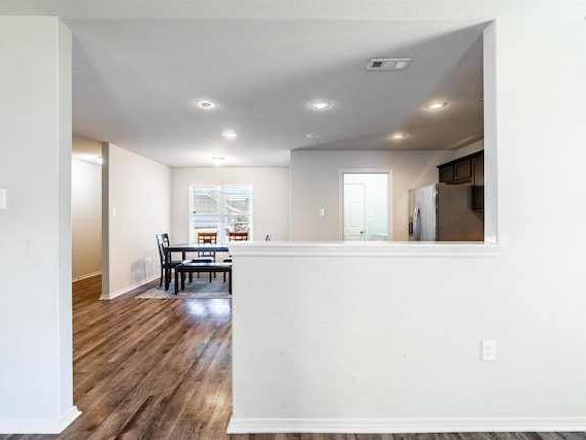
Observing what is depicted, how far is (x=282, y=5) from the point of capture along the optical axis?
1630 mm

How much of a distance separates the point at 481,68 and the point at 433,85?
0.36m

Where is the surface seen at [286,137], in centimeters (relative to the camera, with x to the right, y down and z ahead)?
(-8, -115, 427)

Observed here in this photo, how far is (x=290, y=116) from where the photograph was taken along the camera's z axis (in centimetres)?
336

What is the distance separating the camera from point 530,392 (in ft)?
5.74

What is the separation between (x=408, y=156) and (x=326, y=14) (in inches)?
153

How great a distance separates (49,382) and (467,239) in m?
4.32

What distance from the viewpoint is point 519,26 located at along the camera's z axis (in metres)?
1.77

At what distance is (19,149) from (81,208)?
17.2ft

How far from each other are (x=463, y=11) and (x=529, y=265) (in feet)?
4.87

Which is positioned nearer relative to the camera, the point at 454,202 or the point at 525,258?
the point at 525,258

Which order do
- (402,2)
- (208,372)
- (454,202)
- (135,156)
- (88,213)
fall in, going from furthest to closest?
(88,213) → (135,156) → (454,202) → (208,372) → (402,2)

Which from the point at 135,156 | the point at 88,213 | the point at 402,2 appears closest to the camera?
the point at 402,2

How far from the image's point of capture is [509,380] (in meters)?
1.74

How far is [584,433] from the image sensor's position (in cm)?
170

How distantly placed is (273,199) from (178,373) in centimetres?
485

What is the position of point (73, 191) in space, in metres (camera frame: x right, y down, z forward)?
(-4.28, -0.56, 5.97)

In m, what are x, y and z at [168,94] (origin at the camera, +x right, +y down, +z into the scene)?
(-1.10, -1.11, 2.71)

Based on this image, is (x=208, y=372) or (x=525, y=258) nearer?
(x=525, y=258)

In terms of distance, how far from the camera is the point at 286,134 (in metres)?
4.10

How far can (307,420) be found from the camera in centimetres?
174

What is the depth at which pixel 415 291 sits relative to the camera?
5.76ft

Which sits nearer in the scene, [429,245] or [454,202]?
[429,245]
